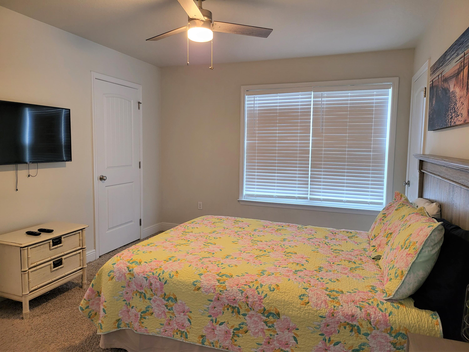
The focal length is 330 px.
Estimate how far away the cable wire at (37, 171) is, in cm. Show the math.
Edge pixels: (28, 162), (28, 177)
Actual size: about 13.4 cm
Apparent size = 177 - 162 = 15 px
Depth = focal length * actual size / apparent size = 330 * 13.4 / 15 = 294.8 cm
